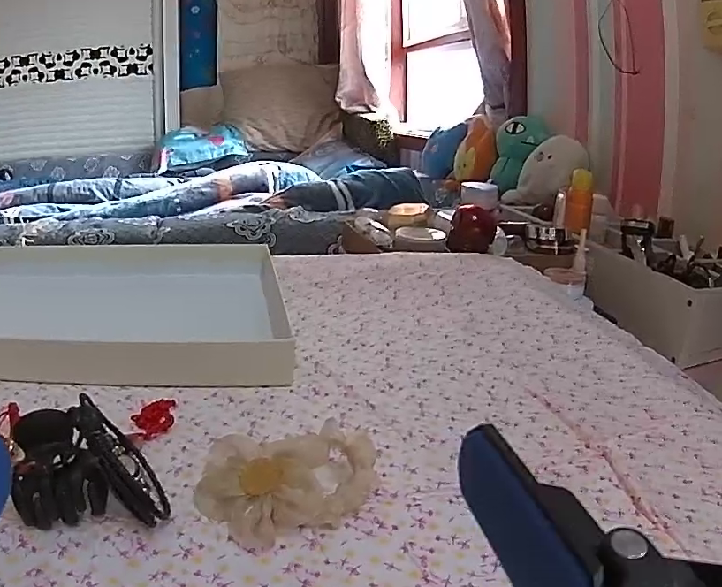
[request] Out of the surface at (389, 138) and the surface at (227, 118), which one is the farther away?
[reply] The surface at (227, 118).
[request] nearer the camera? the surface at (571, 97) or the surface at (225, 125)
[reply] The surface at (571, 97).
[request] Give the 3D distance separating the surface at (14, 380) and the surface at (571, 97).
[reply] About 1.24m.
